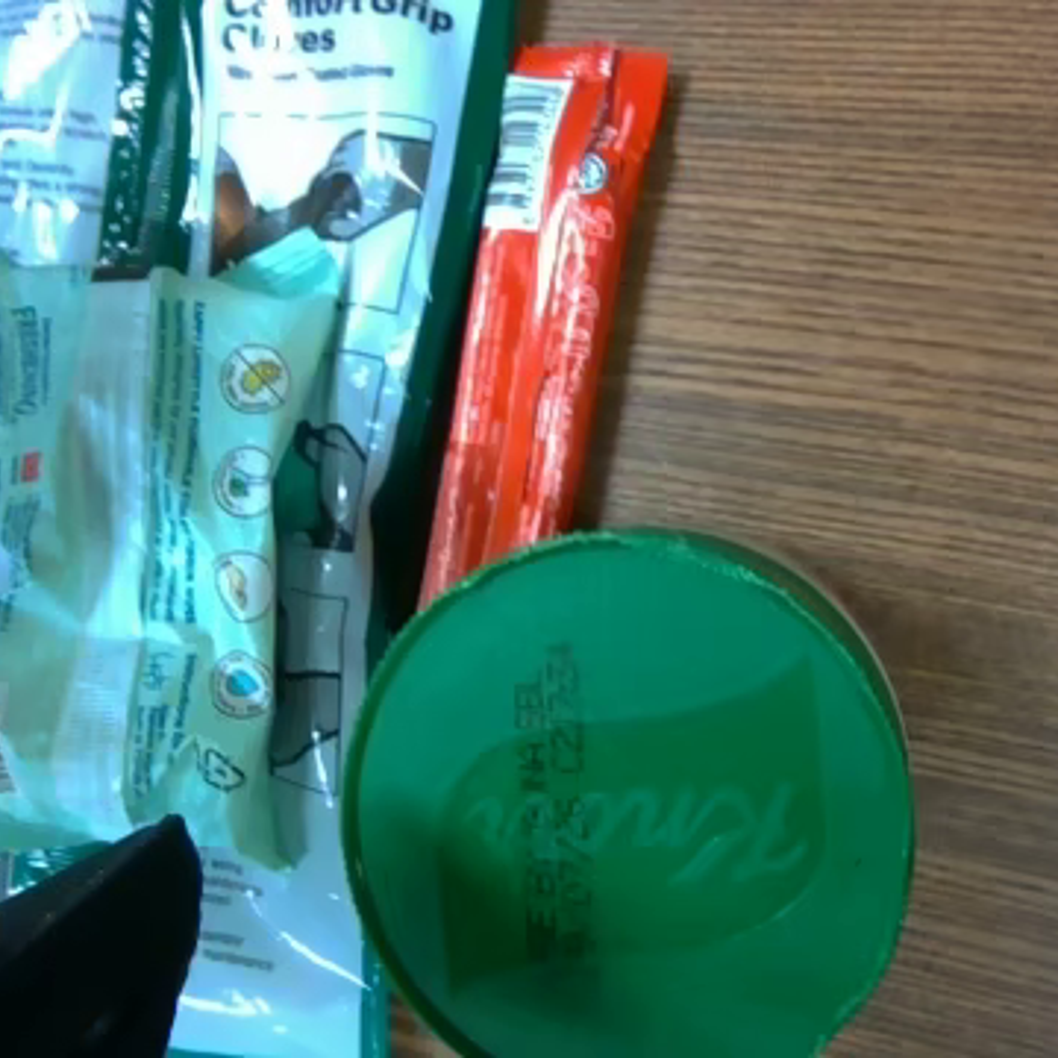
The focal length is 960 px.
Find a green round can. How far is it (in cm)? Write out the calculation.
Location: (630, 806)
Edges: (351, 793), (909, 793)
Span in pixels = 909 - 351 = 558 px
Physical span ≈ 6.4 cm
Distance = focal length × physical span / span in pixels = 960 × 6.4 / 558 = 11.0 cm
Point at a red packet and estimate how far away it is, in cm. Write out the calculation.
Location: (586, 92)
Edges: (470, 313), (603, 340)
Span in pixels = √((603 - 470)² + (340 - 313)²) = 136 px
Physical span ≈ 2.7 cm
Distance = focal length × physical span / span in pixels = 960 × 2.7 / 136 = 19.1 cm
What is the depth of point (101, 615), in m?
0.170
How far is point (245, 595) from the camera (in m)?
0.170
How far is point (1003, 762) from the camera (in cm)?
17.7
